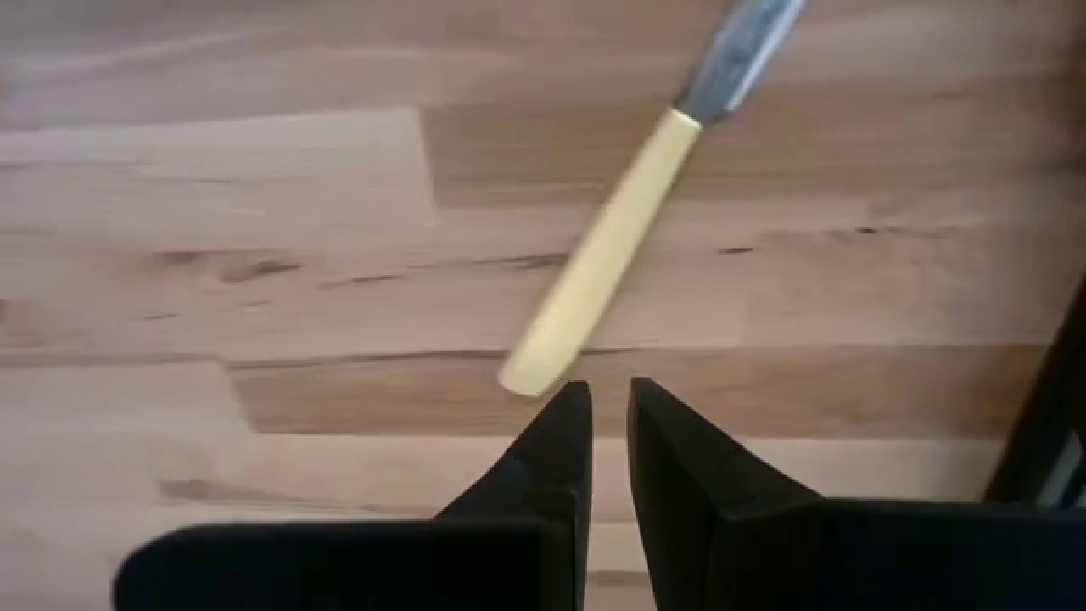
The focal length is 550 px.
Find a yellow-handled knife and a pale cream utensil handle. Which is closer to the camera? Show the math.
Yellow-handled knife: at (752, 33), depth ≈ 14.5 cm
Pale cream utensil handle: at (574, 304), depth ≈ 18.4 cm
Comparison: 14.5 < 18.4
Closer to the camera: yellow-handled knife
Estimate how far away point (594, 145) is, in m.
0.164
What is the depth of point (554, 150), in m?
0.166
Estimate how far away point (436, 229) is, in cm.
18.3
